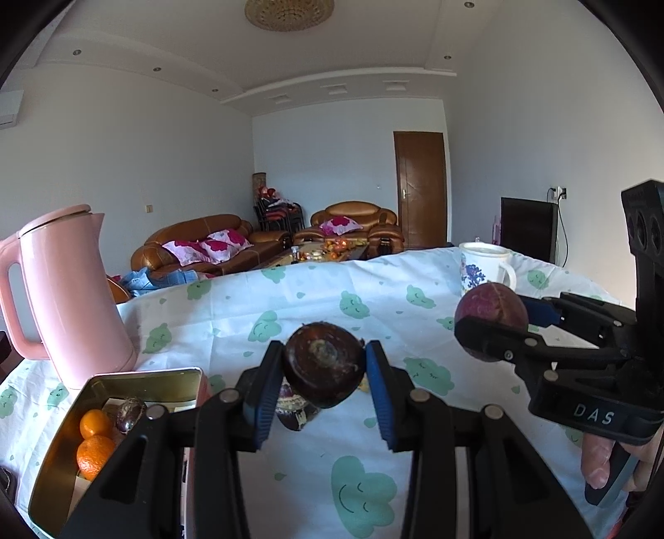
the dark brown round fruit at [324, 369] width ... 0.038m.
the dark brown round fruit at [324, 369] camera depth ... 0.104m.
far object the cloud-print tablecloth at [315, 302] vs the gold tin box at [136, 384] ... The cloud-print tablecloth.
